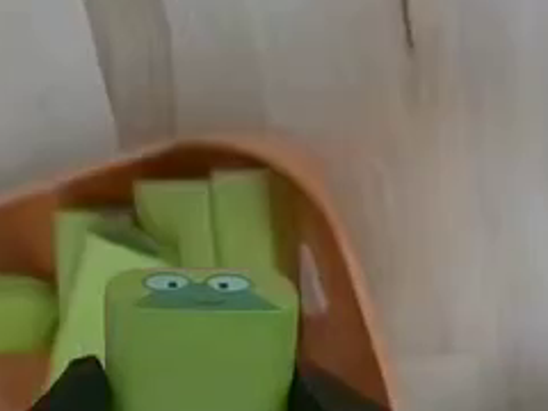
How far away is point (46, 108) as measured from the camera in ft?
0.708

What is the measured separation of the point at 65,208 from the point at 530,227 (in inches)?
4.92

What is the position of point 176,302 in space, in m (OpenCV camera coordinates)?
(-0.012, 0.012, 0.089)

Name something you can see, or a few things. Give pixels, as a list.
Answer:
- orange bowl (348, 359)

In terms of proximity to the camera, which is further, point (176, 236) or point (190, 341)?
point (176, 236)

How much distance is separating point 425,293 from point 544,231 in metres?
0.034

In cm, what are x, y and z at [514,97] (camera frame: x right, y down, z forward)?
(5.8, -2.6, 20.0)

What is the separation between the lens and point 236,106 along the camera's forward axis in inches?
8.23

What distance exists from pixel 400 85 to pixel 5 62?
0.111 meters

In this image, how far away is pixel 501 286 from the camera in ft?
0.706

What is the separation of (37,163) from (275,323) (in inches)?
6.02

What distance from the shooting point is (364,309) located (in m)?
0.161

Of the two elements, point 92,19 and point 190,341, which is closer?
point 190,341

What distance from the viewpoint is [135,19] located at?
205 mm

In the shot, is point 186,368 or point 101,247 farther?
point 101,247

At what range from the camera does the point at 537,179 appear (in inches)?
8.08

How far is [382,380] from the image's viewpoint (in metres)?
0.164

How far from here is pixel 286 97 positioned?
207mm
